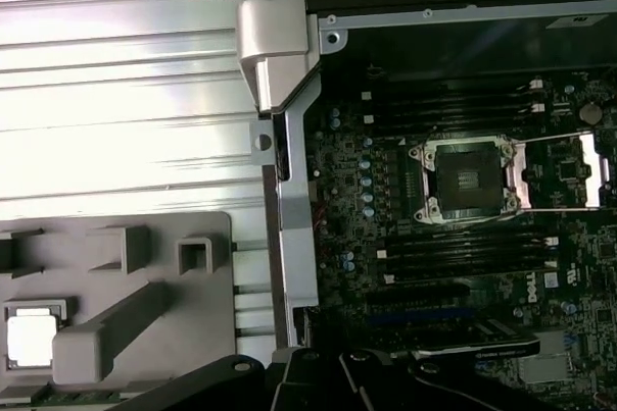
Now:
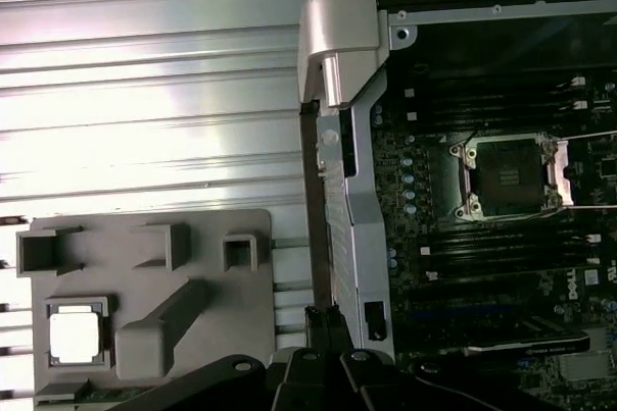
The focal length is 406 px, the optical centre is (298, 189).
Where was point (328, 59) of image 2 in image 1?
[260, 64]
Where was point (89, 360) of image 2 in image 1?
[47, 363]
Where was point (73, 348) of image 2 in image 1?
[30, 351]
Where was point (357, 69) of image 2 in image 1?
[287, 74]
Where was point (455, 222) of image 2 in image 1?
[414, 225]
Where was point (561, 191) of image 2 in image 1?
[519, 194]
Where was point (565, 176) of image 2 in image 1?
[523, 179]
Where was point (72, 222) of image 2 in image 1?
[33, 225]
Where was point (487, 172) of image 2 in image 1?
[446, 175]
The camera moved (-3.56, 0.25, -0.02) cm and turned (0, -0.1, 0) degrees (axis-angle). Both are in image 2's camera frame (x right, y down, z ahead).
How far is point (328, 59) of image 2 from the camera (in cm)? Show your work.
In image 1: (260, 64)
Lens distortion: small
Without the rotation = (260, 64) rotated by (0, 0.1, 0) degrees = (261, 64)
Shift in x = 261 - 328 = -67 px
Pixels from centre = 261 - 298 = -37 px
Depth = (focal length * move right - pixels from centre * move ahead) / shift = (406 * (-3.56) - (-37) * (-0.02)) / (-67) = (-1445.36 - 0.74) / (-67) = -1446.1 / (-67) = 21.6 cm
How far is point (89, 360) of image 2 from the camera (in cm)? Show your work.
In image 1: (47, 363)
Lens distortion: small
Without the rotation = (47, 363) rotated by (0, 0.1, 0) degrees = (48, 363)
Shift in x = 48 - 89 = -41 px
Pixels from centre = 48 - 298 = -250 px
Depth = (focal length * move right - pixels from centre * move ahead) / shift = (406 * (-3.56) - (-250) * (-0.02)) / (-41) = (-1445.36 - 5) / (-41) = -1450.36 / (-41) = 35.4 cm
